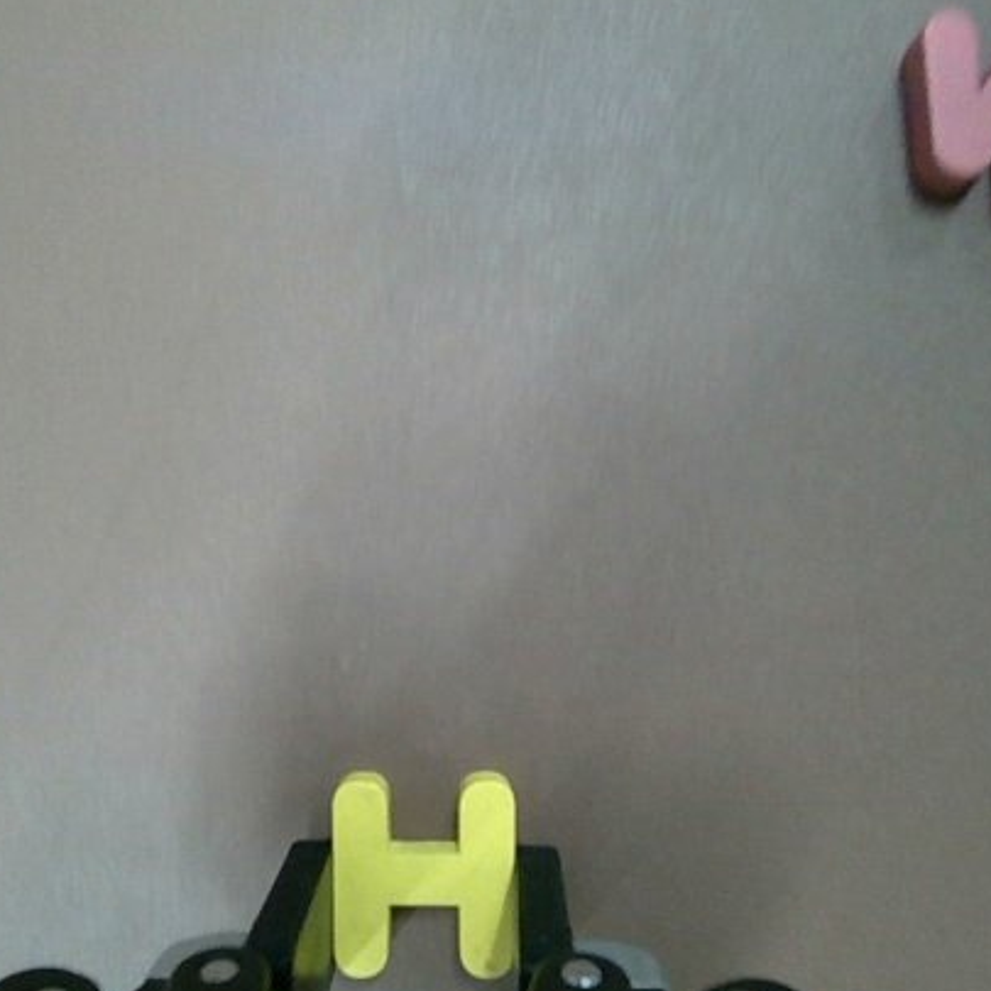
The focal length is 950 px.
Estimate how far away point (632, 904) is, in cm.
15.9
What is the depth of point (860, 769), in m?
0.157
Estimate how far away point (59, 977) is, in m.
0.112
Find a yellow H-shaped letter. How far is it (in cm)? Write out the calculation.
Position in the image: (385, 874)
Edges: (334, 874), (515, 874)
Apparent size = 515 − 334 = 181 px
Real size ≈ 2.9 cm
Distance from the camera = focal length × real size ÷ apparent size = 950 × 2.9 ÷ 181 = 15.2 cm
